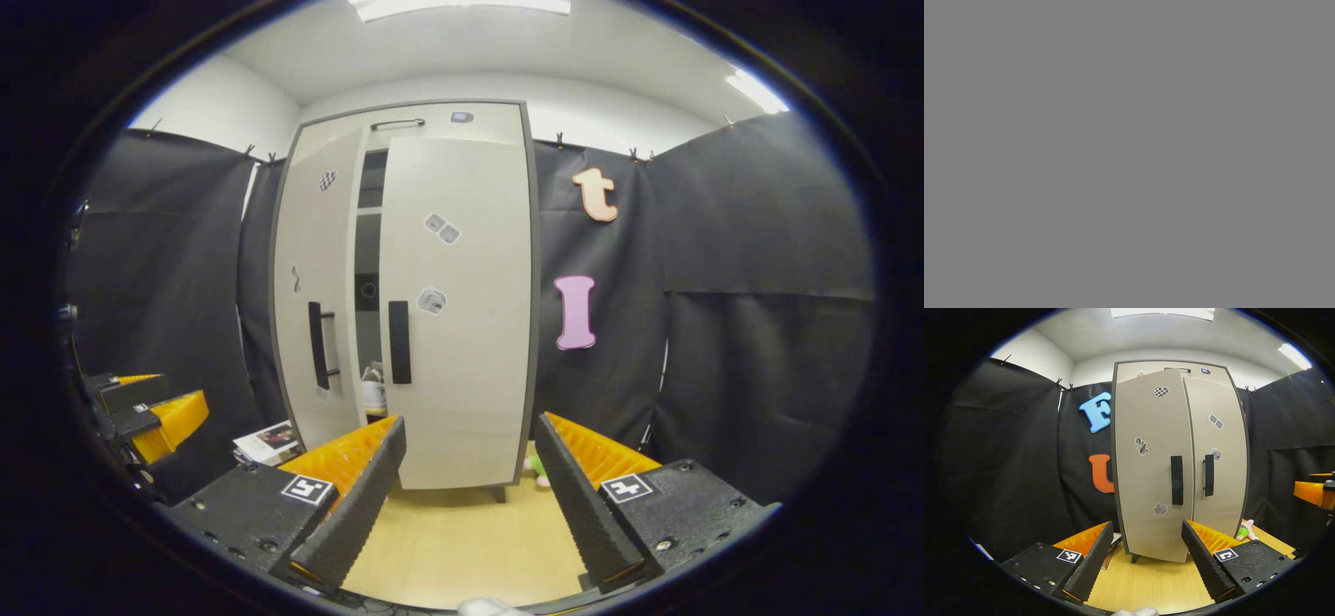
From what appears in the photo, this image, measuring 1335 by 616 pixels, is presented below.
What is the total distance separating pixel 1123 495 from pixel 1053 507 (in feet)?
2.336

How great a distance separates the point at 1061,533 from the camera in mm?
853

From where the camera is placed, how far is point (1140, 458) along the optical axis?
42.1 cm

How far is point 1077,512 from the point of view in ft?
3.388

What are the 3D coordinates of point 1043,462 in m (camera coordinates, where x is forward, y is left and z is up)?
(0.837, 0.614, -0.003)

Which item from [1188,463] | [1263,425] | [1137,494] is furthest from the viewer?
[1263,425]

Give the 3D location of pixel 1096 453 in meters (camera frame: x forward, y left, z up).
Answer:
(1.020, 0.254, 0.071)

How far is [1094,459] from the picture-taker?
101.4 cm

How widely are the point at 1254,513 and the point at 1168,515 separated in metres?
1.204

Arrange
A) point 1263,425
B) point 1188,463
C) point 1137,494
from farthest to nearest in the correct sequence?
point 1263,425, point 1137,494, point 1188,463

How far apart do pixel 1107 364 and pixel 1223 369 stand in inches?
63.41

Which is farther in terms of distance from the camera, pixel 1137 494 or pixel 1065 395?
pixel 1065 395

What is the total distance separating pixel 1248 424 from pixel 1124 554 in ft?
4.896

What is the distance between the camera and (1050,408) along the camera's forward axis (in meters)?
0.862

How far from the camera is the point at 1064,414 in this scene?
3.269 ft

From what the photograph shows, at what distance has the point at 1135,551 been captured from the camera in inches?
19.66

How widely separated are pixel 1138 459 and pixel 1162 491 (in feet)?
0.435

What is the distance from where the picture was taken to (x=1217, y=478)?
1.263 ft

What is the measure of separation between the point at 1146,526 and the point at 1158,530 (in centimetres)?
5.0

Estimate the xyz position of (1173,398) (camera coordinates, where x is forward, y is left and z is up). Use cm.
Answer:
(33.7, -11.8, 20.8)

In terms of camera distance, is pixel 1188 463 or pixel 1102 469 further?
pixel 1102 469

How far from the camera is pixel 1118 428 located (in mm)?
456

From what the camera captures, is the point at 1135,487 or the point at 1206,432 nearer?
the point at 1206,432
